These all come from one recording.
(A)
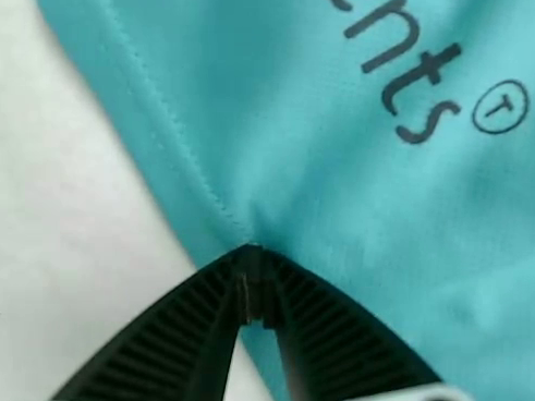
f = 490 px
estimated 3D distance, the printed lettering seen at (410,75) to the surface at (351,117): 1.5 centimetres
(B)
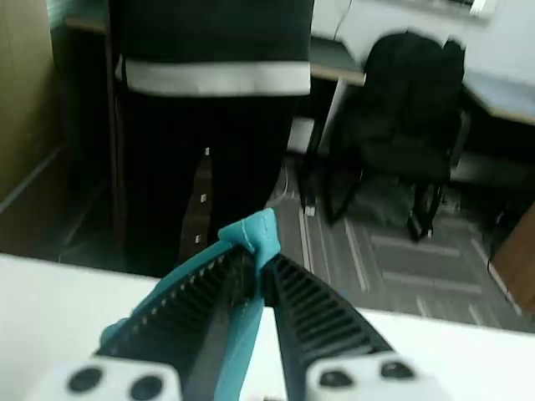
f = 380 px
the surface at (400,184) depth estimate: 216.5 centimetres
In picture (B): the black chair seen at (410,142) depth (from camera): 183.1 centimetres
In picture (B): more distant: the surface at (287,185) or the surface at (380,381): The surface at (287,185)
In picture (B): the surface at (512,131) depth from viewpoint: 197.8 centimetres
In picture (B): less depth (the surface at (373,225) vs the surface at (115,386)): The surface at (115,386)
